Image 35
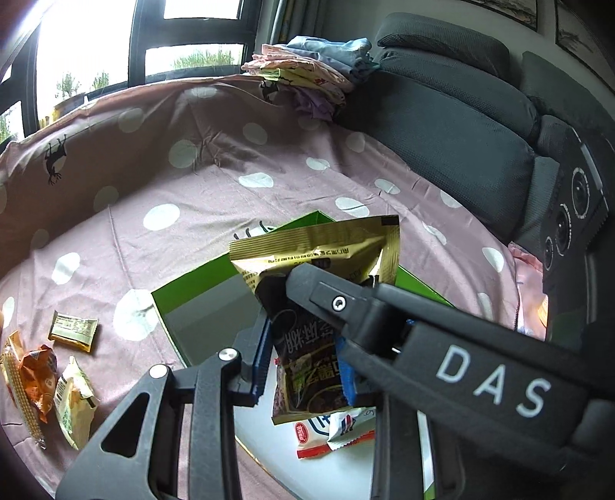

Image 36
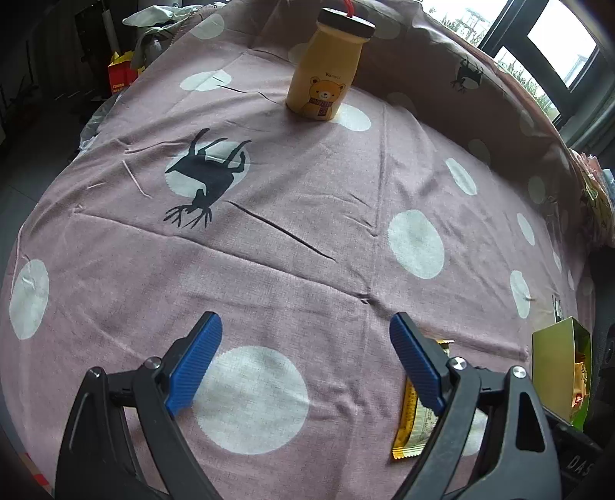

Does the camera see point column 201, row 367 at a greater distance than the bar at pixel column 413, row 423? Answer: no
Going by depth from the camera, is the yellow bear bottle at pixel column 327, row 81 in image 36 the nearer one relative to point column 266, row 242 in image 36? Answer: no
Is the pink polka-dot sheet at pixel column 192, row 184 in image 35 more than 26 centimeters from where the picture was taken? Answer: yes
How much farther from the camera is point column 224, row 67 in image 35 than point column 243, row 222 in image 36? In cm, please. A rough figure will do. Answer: 83 centimeters
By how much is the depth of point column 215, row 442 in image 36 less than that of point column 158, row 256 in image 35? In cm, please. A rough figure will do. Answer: 18 centimeters
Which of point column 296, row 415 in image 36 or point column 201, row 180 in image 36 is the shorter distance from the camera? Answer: point column 296, row 415 in image 36
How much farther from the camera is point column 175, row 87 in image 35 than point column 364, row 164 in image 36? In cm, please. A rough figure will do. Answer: 17 centimeters
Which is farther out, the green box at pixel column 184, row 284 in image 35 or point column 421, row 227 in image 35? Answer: point column 421, row 227 in image 35
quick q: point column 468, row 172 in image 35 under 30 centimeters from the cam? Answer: no
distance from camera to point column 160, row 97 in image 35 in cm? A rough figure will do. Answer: around 38 centimeters
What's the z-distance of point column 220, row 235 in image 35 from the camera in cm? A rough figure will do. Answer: around 32 centimeters
